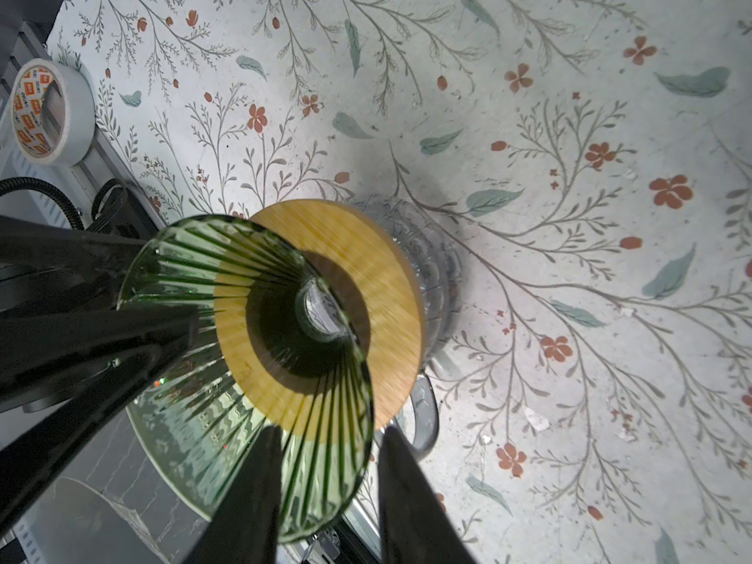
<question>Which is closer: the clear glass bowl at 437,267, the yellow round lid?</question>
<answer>the yellow round lid</answer>
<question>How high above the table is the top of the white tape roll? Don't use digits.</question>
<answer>one inch</answer>
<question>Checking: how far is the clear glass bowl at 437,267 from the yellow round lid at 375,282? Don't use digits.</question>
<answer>four inches</answer>
